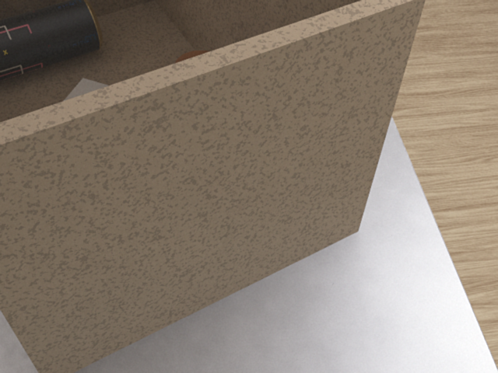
Measured from the camera, the closer of pixel (457, 26) and pixel (387, 74) is pixel (387, 74).
Seen from the camera, pixel (40, 52) lies at a depth of 58 centimeters.
Of pixel (303, 256) and pixel (14, 26), the camera is farther from pixel (14, 26).
The distance between the lens and pixel (366, 179) is 44 centimeters.
From where the picture was taken, pixel (387, 116) is about 39 centimeters away.
The actual distance between pixel (387, 74) and pixel (387, 116) is close to 4 centimeters.
The distance from pixel (14, 26) to pixel (40, 52) is 3 centimeters.
